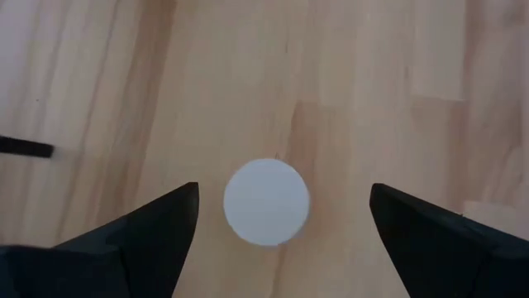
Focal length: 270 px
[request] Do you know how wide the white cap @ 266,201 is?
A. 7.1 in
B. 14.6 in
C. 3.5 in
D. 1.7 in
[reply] D
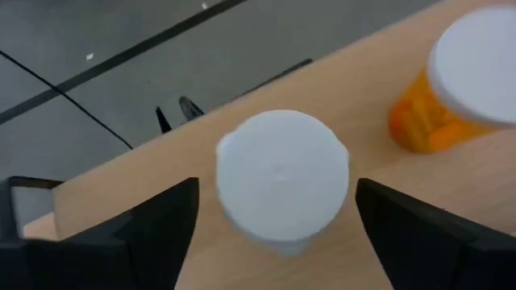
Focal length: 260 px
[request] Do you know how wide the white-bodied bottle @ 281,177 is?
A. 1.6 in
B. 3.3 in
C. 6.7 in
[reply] A
